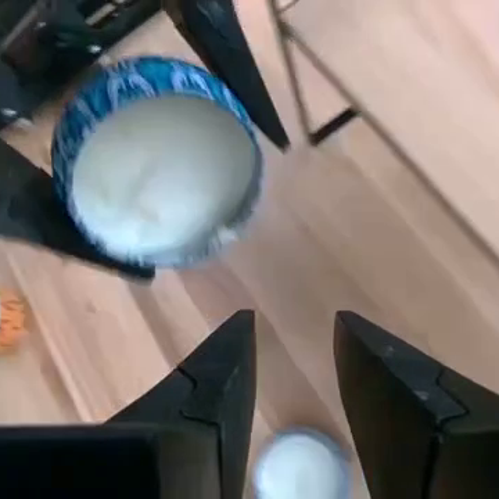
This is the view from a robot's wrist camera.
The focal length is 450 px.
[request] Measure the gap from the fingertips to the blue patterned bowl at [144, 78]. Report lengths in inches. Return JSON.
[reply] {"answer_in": 3.0}
